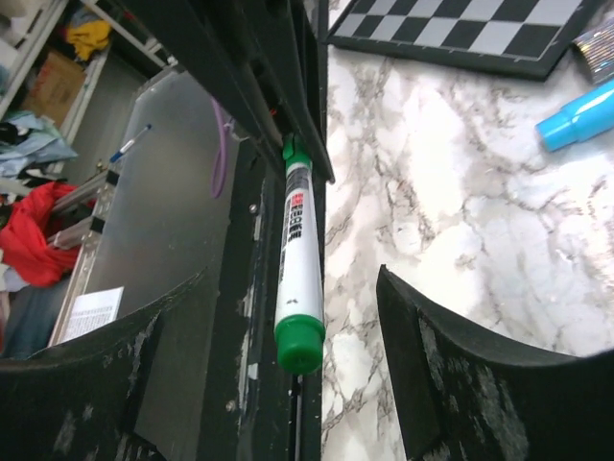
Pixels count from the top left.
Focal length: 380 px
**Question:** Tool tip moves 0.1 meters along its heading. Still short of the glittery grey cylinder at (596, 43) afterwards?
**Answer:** yes

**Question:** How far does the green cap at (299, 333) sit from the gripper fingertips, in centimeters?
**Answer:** The green cap at (299, 333) sits 7.6 centimeters from the gripper's fingertips.

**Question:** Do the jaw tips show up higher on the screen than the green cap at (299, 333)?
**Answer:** Yes.

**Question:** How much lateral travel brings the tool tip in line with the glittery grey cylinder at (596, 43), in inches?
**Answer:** The horizontal offset in the image from the tool tip to the glittery grey cylinder at (596, 43) is 8.9 inches to the right.

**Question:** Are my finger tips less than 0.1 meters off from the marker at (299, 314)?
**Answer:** yes

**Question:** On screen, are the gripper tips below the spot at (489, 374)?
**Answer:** No.

